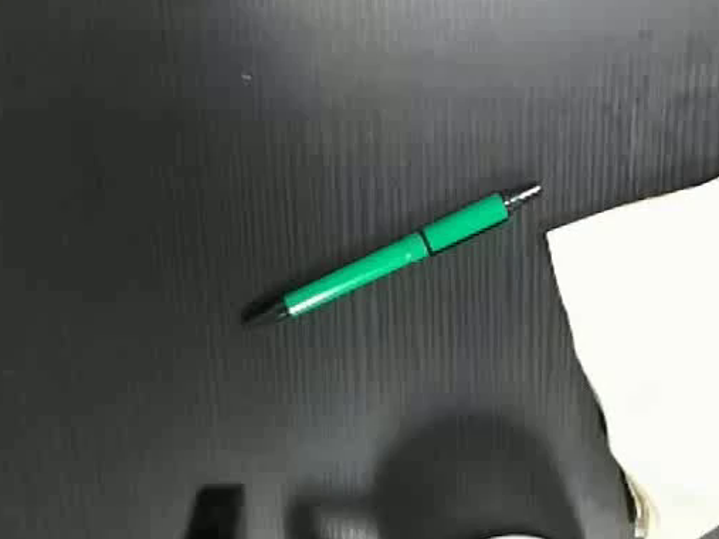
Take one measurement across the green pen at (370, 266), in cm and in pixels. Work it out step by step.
Real size ≈ 13.7 cm
Edges: (247, 324), (539, 189)
Size in the image = √((539 − 247)² + (324 − 189)²) = 322 px
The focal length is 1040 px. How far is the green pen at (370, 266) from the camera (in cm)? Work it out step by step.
Depth = focal length × real size ÷ size in the image = 1040 × 13.7 ÷ 322 = 44.2 cm
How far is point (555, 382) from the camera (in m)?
0.47
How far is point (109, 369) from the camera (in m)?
0.45
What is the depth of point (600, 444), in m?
0.49
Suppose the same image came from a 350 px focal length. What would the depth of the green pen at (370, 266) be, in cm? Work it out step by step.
Depth = focal length × real size ÷ size in the image = 350 × 13.7 ÷ 322 = 14.9 cm
